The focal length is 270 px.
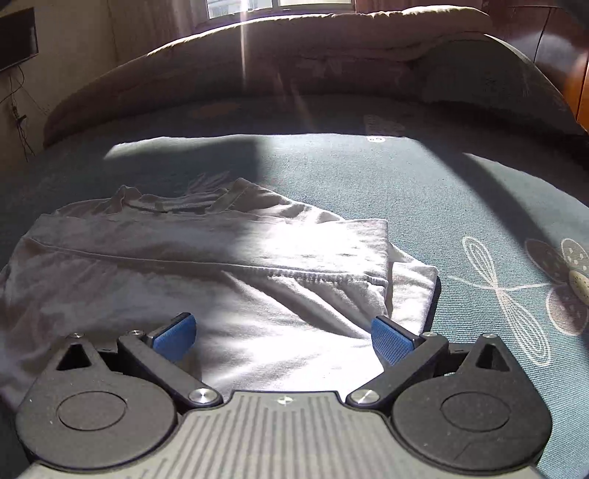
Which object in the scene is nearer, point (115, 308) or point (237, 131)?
point (115, 308)

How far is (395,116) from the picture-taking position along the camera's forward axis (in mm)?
472

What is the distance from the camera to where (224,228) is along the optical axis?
26.1 cm

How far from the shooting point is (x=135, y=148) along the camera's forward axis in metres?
0.492

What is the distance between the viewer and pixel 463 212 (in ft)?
0.831

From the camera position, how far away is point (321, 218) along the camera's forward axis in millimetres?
263

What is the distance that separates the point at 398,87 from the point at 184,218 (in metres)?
0.590

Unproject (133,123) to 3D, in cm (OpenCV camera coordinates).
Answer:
(-46.0, -39.8, 68.4)

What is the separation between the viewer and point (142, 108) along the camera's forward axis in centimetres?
77.2

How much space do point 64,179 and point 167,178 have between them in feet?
1.151

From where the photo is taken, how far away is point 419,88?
1.543 feet

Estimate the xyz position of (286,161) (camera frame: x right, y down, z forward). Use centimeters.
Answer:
(0.2, -12.1, 35.2)

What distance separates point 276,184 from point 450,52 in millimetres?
559

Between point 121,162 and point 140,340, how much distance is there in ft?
1.644

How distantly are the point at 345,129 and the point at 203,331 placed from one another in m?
0.392

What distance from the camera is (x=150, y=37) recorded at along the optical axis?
1663 millimetres

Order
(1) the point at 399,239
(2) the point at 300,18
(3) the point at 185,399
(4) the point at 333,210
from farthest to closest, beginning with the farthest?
1. (2) the point at 300,18
2. (4) the point at 333,210
3. (1) the point at 399,239
4. (3) the point at 185,399

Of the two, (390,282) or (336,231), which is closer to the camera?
(390,282)

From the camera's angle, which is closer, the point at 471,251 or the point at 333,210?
the point at 471,251

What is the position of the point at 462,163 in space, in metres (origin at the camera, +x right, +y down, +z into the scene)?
(0.261, -0.132, 0.328)

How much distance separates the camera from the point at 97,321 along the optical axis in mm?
195

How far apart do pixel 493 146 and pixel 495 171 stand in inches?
4.43

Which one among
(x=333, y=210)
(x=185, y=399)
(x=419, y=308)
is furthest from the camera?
(x=333, y=210)
